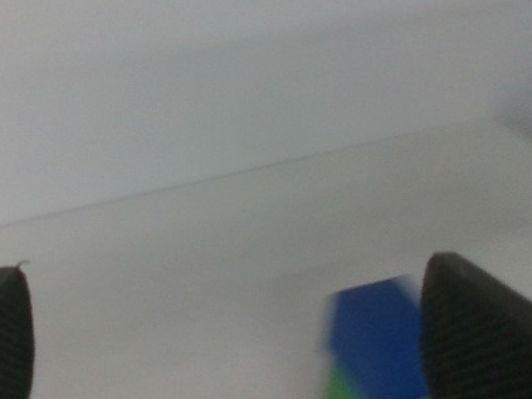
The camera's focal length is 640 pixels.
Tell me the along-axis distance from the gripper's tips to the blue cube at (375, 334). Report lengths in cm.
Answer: The blue cube at (375, 334) is 19.5 cm ahead.
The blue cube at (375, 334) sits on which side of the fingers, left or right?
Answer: Hmm, right.
